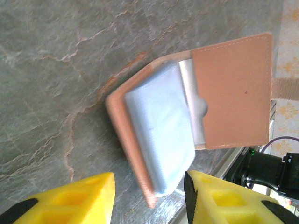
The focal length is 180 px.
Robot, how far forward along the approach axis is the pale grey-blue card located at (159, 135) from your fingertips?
4.1 cm
